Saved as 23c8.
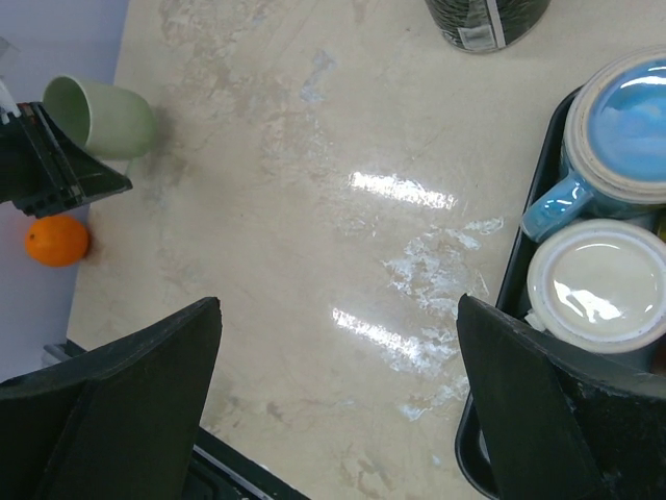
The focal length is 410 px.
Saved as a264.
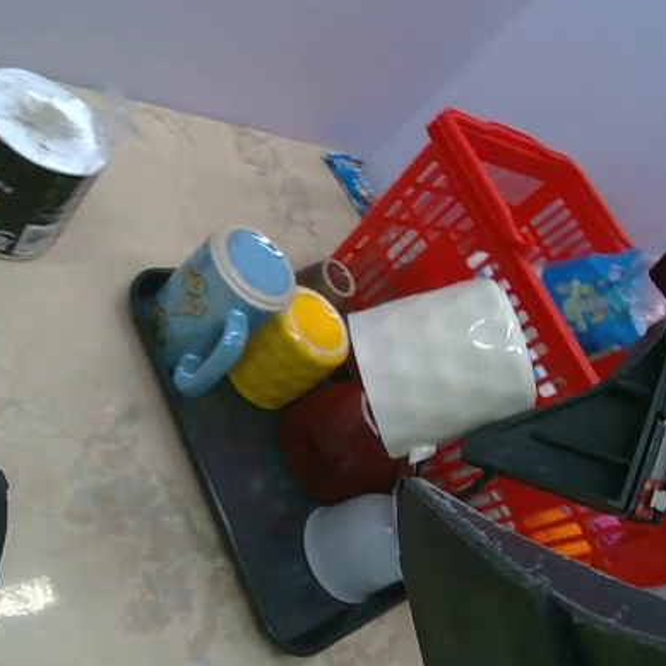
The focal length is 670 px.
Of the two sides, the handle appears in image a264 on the left.
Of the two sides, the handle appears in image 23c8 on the right.
